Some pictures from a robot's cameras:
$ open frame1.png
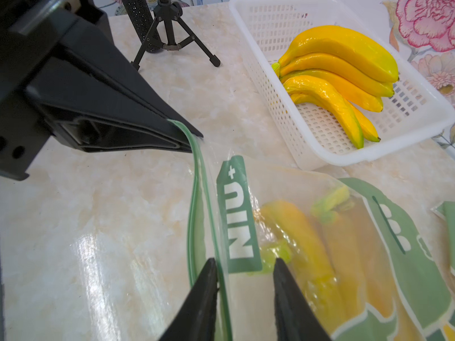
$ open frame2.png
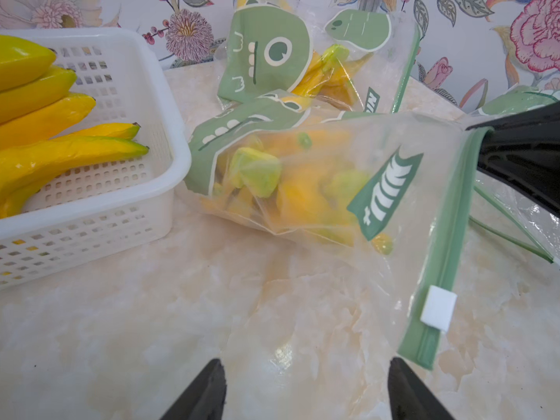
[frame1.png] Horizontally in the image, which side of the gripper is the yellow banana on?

right

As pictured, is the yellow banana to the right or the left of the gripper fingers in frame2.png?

left

